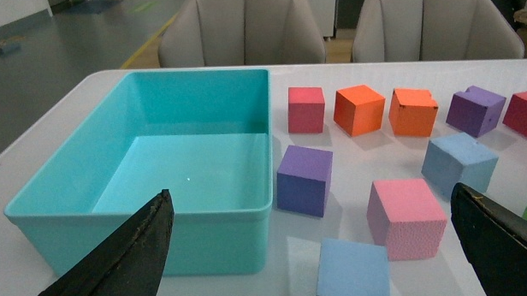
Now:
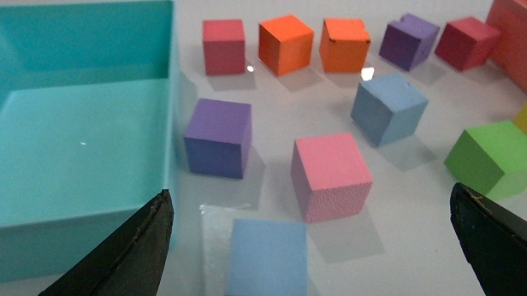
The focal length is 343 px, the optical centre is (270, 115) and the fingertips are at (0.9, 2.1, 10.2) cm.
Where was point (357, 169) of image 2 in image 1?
[431, 208]
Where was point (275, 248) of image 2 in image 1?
[359, 264]
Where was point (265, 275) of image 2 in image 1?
[352, 284]
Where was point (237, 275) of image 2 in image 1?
[327, 281]
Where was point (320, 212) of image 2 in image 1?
[397, 248]
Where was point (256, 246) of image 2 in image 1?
[342, 260]
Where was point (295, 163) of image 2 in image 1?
[372, 202]
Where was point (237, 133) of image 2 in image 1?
[322, 173]
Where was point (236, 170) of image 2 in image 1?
[319, 207]
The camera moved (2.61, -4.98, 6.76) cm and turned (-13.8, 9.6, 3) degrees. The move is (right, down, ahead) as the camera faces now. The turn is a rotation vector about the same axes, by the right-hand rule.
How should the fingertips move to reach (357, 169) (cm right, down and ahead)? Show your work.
In image 1: (431, 208)
Lens distortion: small
Without the rotation = (431, 208) rotated by (13.8, -9.6, -3) degrees = (364, 114)
Parallax in y = 114 - 169 = -55 px
Pixels from centre = 114 - 115 = -1 px
Depth = (focal length * move down - pixels from centre * move ahead) / parallax = (343 * (-4.98) - (-1) * 6.76) / (-55) = (-1708.14 - (-6.76)) / (-55) = -1701.38 / (-55) = 30.9 cm
Right of the camera = (x - centre x) * depth / focal length = (357 - 270) * 30.9 / 343 = 7.8 cm
Down from the camera = (y - centre y) * depth / focal length = (169 - 115) * 30.9 / 343 = 4.9 cm
Offset = (right, down, depth) - fingertips = (7.8, 4.9, 30.9) - (0.9, 2.1, 10.2) = (6.9, 2.8, 20.7) cm
If I closed now, would that point be between the fingertips? no
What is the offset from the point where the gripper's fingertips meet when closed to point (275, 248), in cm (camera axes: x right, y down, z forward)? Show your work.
In image 1: (359, 264)
Lens distortion: small
Without the rotation = (359, 264) rotated by (13.8, -9.6, -3) degrees = (300, 168)
Parallax in y = 168 - 248 = -80 px
Pixels from centre = 168 - 115 = 53 px
Depth = (focal length * move down - pixels from centre * move ahead) / parallax = (343 * (-4.98) - 53 * 6.76) / (-80) = (-1708.14 - 358.28) / (-80) = -2066.42 / (-80) = 25.8 cm
Right of the camera = (x - centre x) * depth / focal length = (275 - 270) * 25.8 / 343 = 0.4 cm
Down from the camera = (y - centre y) * depth / focal length = (248 - 115) * 25.8 / 343 = 10.0 cm
Offset = (right, down, depth) - fingertips = (0.4, 10.0, 25.8) - (0.9, 2.1, 10.2) = (-0.5, 7.9, 15.6) cm
If I closed now, would that point be between the fingertips? no
